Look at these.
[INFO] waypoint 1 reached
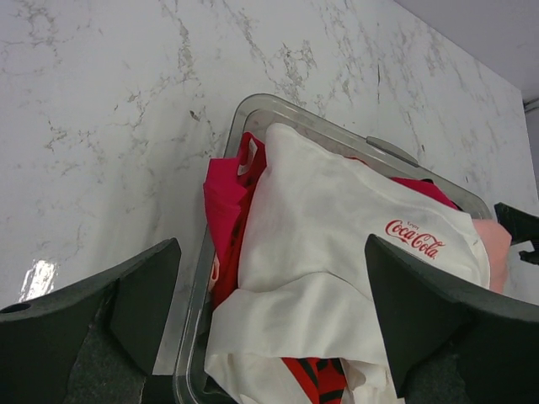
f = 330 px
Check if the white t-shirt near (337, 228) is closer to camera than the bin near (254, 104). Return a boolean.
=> true
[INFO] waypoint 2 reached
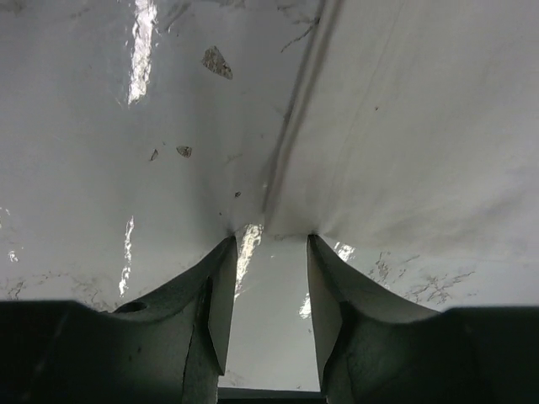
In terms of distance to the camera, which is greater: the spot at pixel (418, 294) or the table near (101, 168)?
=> Given the spot at pixel (418, 294) and the table near (101, 168), the farther one from the lens is the spot at pixel (418, 294).
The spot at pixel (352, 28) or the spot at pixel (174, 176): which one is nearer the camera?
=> From the camera's viewpoint, the closer of the spot at pixel (352, 28) and the spot at pixel (174, 176) is the spot at pixel (352, 28).
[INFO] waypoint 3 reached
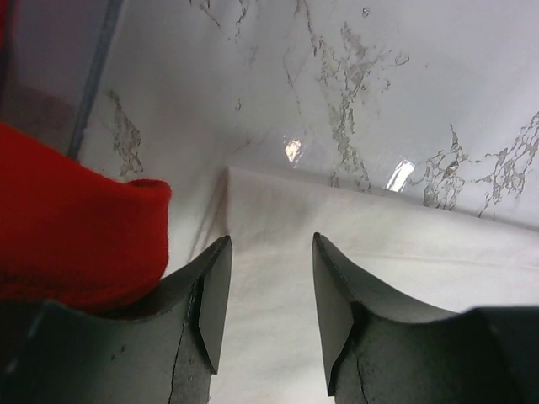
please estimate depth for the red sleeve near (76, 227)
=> In this image, the depth of the red sleeve near (76, 227) is roughly 73 millimeters.
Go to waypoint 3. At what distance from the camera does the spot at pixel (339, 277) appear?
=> Measured from the camera, the spot at pixel (339, 277) is 96 millimeters away.
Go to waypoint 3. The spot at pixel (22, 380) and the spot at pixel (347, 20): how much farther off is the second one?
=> Along the optical axis, the spot at pixel (347, 20) is offset behind the spot at pixel (22, 380) by 97 millimeters.
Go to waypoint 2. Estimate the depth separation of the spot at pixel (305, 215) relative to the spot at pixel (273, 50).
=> The distance from the camera to the spot at pixel (305, 215) exceeds that to the spot at pixel (273, 50) by 42 millimeters.
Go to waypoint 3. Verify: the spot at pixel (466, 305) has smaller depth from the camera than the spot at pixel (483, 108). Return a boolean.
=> false
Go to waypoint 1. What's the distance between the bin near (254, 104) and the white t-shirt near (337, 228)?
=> In the real scene, the bin near (254, 104) and the white t-shirt near (337, 228) are separated by 148 millimeters, point to point.
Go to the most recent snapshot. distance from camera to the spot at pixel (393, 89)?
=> The camera's distance to the spot at pixel (393, 89) comes out to 145 millimeters.
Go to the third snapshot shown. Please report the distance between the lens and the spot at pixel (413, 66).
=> The distance between the lens and the spot at pixel (413, 66) is 142 millimeters.
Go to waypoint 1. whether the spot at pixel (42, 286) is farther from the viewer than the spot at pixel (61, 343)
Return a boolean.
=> true
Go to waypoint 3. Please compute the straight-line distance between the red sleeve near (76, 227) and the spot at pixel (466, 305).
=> Measured in 3D, the distance from the red sleeve near (76, 227) to the spot at pixel (466, 305) is 237 millimeters.
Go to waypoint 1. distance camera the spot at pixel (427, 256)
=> Relative to the camera, the spot at pixel (427, 256) sits at a depth of 310 millimeters.
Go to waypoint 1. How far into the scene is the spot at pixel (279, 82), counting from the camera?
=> Relative to the camera, the spot at pixel (279, 82) sits at a depth of 470 millimeters.
